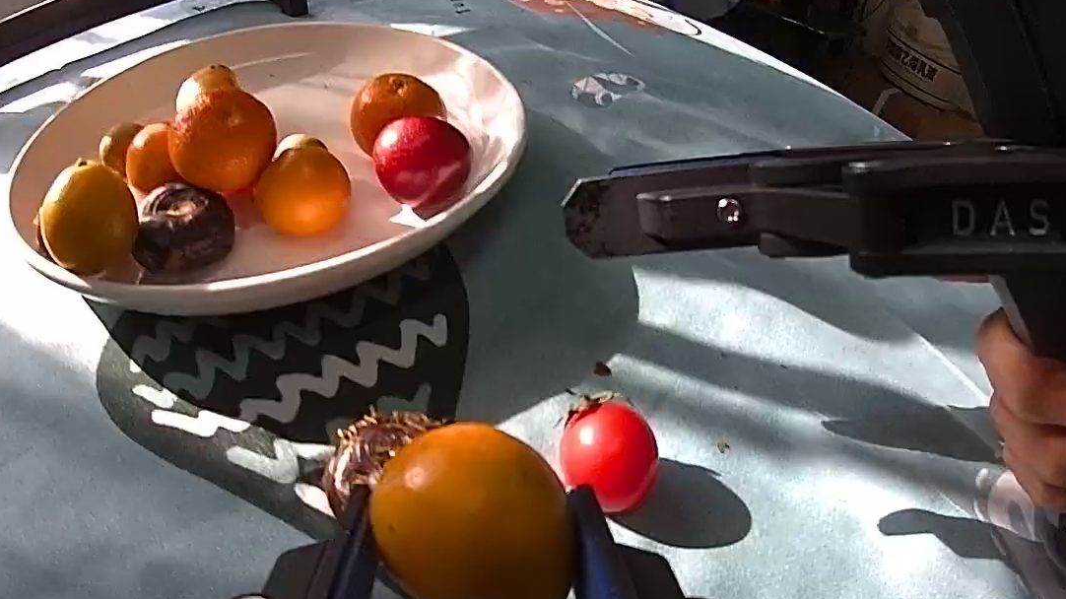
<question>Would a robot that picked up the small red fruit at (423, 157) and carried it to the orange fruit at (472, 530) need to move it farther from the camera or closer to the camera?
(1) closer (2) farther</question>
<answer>1</answer>
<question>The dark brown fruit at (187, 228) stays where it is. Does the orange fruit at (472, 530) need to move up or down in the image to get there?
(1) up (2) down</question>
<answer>1</answer>
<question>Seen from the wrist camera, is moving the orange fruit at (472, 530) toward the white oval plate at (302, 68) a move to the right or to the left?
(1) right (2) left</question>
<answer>2</answer>
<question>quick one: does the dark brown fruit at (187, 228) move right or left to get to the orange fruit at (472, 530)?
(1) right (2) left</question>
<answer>1</answer>
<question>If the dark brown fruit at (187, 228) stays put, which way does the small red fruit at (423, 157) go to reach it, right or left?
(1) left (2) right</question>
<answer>1</answer>
